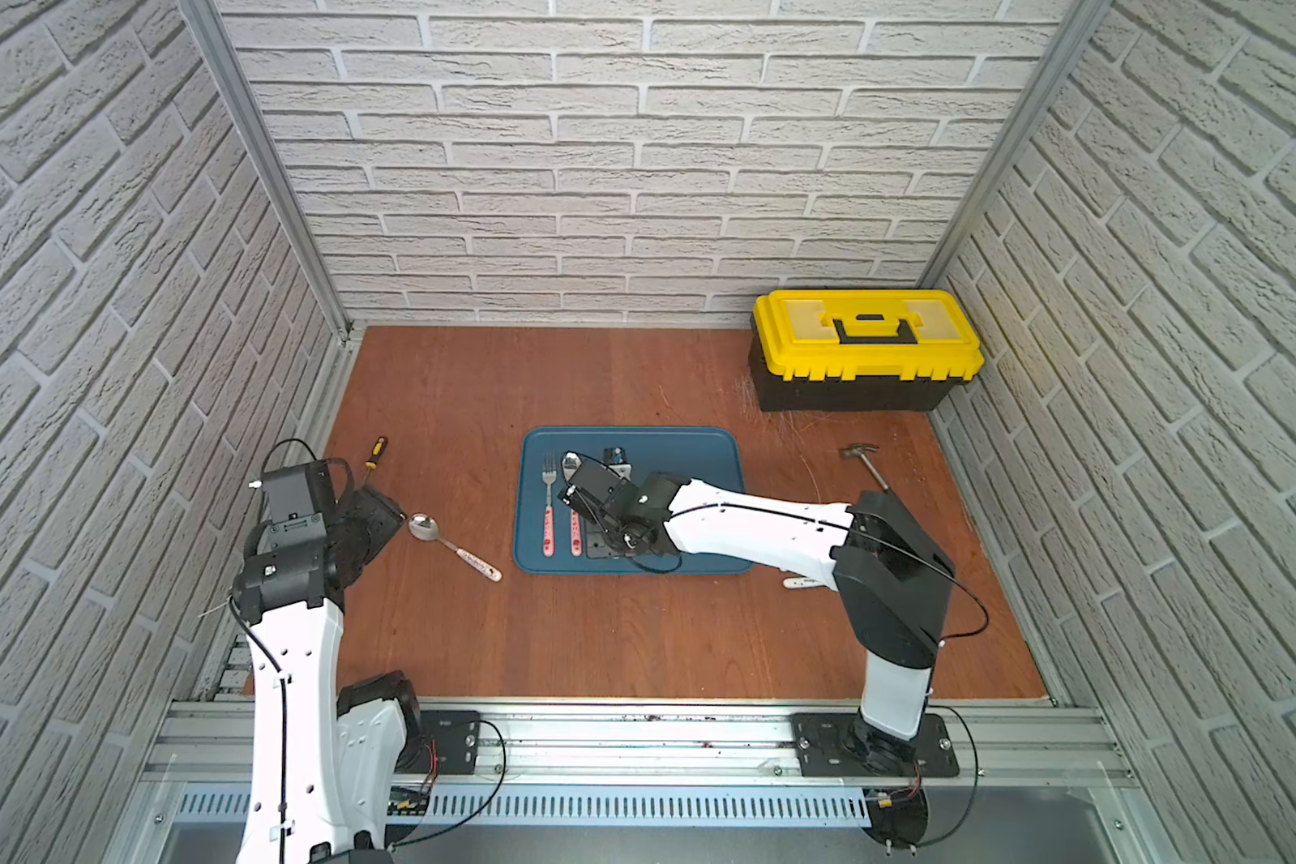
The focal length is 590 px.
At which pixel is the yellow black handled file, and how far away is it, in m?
(381, 442), 1.035 m
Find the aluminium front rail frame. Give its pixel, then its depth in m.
(617, 782), 0.739 m
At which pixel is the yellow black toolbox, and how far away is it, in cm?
(808, 349), 97.6 cm
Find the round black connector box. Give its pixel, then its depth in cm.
(896, 814), 72.1 cm
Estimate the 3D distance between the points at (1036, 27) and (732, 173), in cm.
44.7
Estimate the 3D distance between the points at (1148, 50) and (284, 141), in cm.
120.3
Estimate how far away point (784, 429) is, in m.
1.076
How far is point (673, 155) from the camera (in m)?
0.977
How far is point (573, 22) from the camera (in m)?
0.817
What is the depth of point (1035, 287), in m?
0.896
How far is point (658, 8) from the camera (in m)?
0.804
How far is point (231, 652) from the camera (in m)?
0.851
